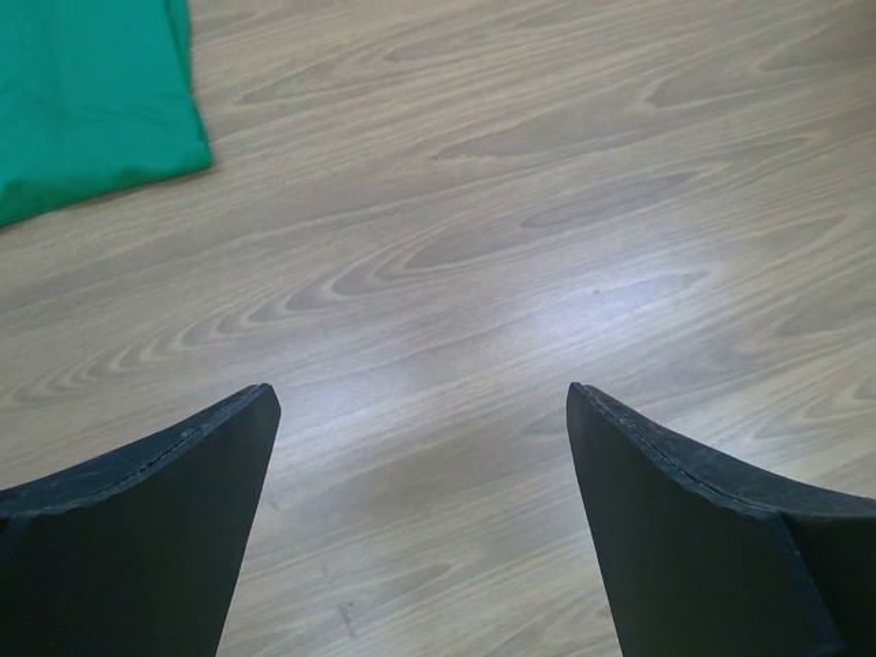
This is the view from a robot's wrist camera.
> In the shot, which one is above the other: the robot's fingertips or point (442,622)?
The robot's fingertips.
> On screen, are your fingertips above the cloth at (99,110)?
No.
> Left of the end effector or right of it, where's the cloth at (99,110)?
Left.
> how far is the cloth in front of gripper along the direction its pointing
28.3 cm.
